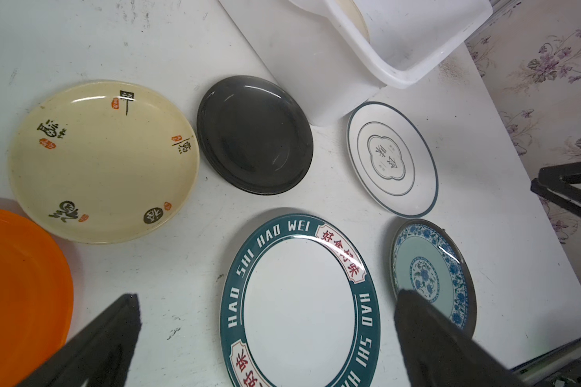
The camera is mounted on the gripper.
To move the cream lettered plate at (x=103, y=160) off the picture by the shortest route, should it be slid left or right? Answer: Left.
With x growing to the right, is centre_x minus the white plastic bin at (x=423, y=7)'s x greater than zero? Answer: No.
